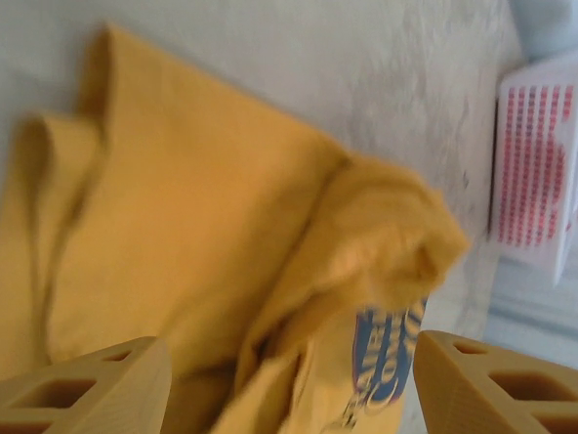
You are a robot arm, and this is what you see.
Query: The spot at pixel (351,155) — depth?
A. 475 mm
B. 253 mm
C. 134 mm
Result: B
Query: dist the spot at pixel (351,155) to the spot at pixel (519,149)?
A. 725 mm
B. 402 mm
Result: B
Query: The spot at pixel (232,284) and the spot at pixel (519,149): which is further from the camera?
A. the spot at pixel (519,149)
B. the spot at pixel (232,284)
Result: A
